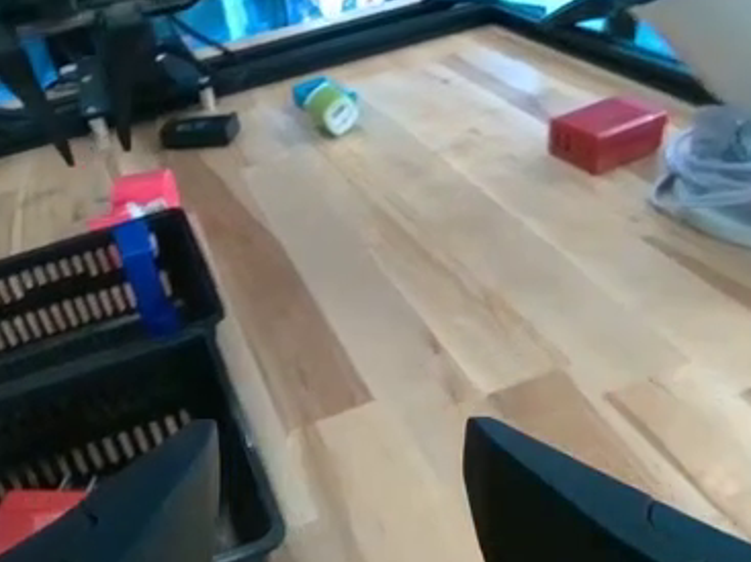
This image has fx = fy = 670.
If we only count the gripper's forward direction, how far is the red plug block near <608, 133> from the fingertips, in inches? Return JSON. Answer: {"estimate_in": 12.8}
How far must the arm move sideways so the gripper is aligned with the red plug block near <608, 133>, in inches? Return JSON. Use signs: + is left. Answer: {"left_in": -7.2}
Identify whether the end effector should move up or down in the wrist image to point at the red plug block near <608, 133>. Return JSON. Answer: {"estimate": "up"}
